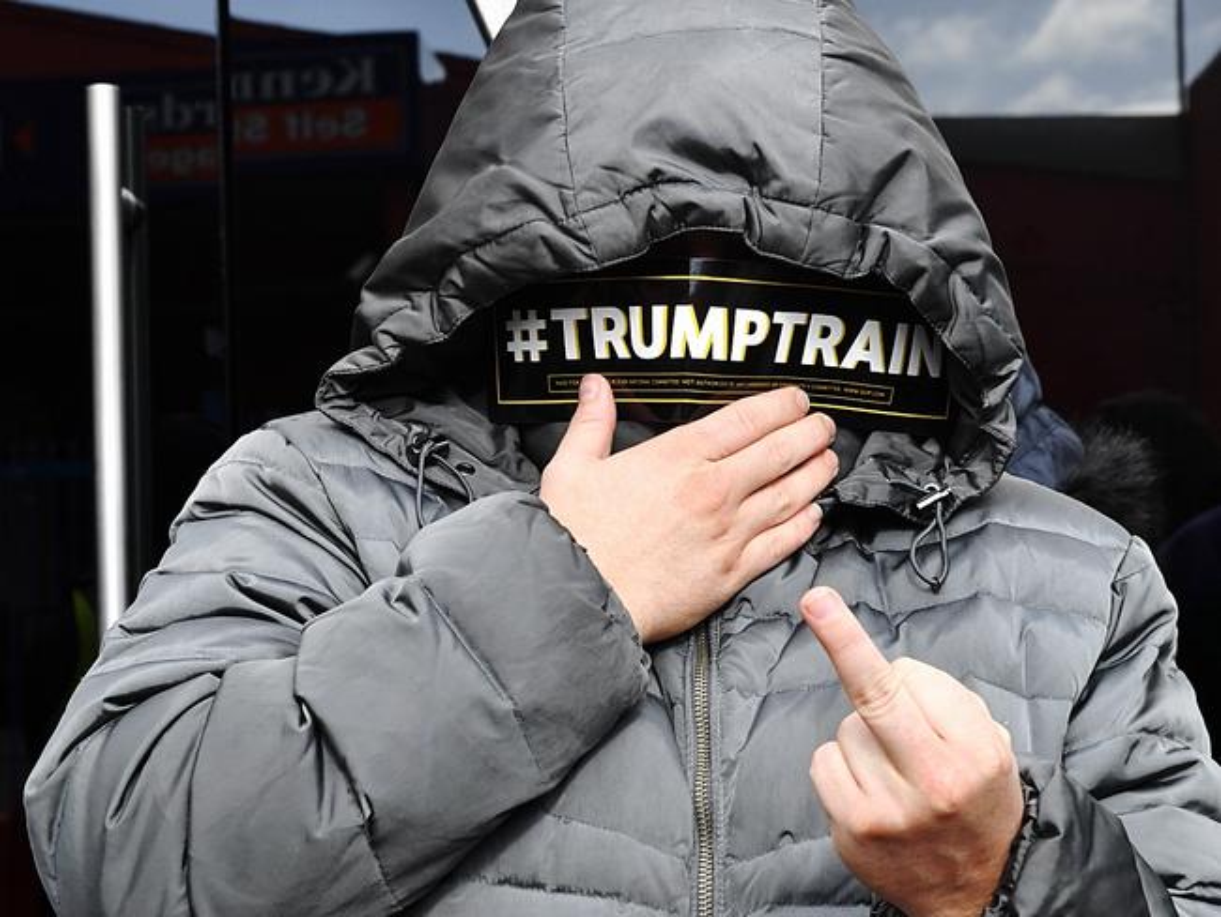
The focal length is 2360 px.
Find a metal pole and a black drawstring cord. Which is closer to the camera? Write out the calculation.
Metal pole: pixel (108, 346), depth ~ 179.1 cm
Black drawstring cord: pixel (928, 530), depth ~ 120.8 cm
Compare the depths: 120.8 < 179.1
Answer: black drawstring cord
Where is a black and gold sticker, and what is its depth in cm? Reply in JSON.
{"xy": [716, 346], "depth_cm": 122.8}
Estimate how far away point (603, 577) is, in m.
1.138
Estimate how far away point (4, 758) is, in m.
1.887
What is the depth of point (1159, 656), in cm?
120.2
